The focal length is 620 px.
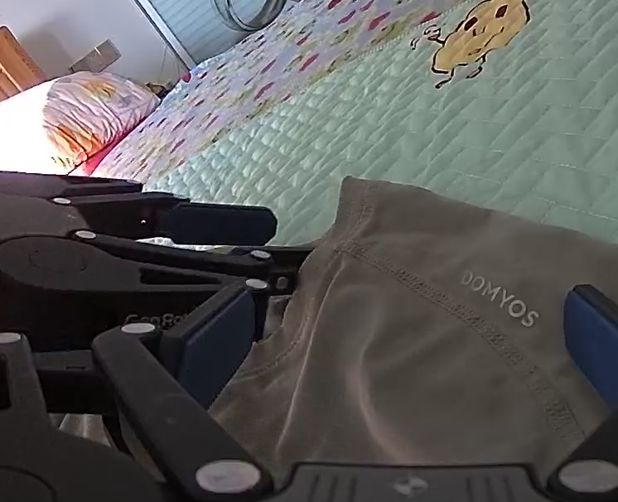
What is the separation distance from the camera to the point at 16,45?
1.752 metres

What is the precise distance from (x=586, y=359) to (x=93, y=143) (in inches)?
57.38

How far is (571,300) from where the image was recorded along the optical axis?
125mm

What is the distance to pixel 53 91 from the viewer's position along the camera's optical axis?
1443 mm

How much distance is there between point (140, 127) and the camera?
1.438 metres

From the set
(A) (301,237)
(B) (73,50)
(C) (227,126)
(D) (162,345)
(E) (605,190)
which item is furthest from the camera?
(B) (73,50)

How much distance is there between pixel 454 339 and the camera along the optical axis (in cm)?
15.5

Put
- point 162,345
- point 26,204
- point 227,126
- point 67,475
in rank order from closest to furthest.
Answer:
point 67,475 → point 162,345 → point 26,204 → point 227,126

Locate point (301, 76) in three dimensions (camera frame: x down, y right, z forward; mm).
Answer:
(-185, -11, 647)

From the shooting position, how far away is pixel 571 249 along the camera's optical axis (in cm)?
15.5

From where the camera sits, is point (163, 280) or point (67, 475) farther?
point (163, 280)

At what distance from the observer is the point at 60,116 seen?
1.390 meters

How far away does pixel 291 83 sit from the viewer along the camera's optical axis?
0.662 m

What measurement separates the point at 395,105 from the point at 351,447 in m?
0.252

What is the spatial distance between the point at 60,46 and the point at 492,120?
2.219 m

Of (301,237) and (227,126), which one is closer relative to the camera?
(301,237)

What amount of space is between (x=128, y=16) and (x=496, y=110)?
2.480 metres

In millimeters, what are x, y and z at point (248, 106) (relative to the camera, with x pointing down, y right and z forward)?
(-167, -73, 712)

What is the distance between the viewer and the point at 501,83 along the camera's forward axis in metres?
0.279

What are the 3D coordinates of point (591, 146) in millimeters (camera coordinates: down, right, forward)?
(-34, 95, 192)

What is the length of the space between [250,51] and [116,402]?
1.144 metres

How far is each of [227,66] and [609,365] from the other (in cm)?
118.5

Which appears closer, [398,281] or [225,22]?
[398,281]
